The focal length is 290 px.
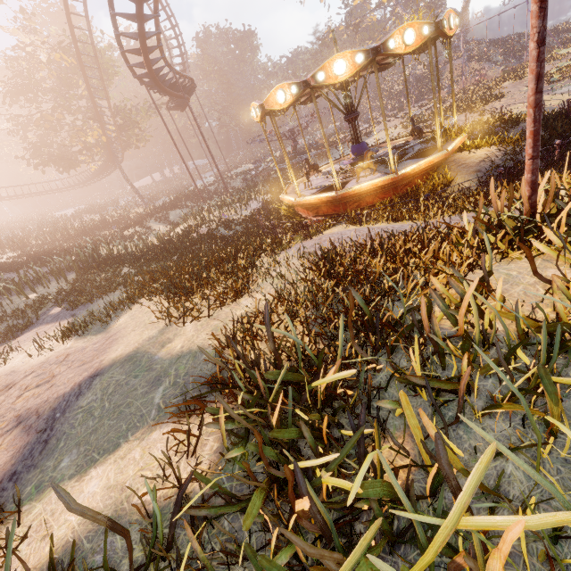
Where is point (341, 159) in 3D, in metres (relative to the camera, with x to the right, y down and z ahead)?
(3.17, -7.18, 16.23)

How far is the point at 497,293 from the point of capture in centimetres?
310

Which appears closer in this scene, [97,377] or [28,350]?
[97,377]

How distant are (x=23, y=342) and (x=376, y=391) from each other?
10942 mm

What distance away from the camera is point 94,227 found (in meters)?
31.2

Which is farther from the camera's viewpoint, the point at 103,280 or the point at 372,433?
the point at 103,280

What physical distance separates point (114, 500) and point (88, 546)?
39cm

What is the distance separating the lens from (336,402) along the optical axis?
3.21m

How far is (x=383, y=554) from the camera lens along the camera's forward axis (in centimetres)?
204

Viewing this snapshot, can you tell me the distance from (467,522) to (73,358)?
26.0ft

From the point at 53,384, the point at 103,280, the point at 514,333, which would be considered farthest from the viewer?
the point at 103,280

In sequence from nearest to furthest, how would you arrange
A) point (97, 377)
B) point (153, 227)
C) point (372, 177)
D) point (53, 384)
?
point (97, 377)
point (53, 384)
point (372, 177)
point (153, 227)

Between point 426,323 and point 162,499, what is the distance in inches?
128

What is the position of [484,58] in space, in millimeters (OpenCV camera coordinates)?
(27812, -31812, 40000)

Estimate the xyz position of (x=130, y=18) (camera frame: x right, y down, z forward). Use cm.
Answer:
(-757, -1306, 1395)

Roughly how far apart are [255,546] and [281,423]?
0.97m

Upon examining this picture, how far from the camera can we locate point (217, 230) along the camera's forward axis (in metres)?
16.4

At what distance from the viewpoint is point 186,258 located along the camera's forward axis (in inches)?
447

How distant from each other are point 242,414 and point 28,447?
150 inches

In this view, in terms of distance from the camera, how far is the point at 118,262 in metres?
14.6

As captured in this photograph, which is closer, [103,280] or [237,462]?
[237,462]

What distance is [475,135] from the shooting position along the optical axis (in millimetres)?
13398

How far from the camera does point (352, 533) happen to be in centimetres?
220
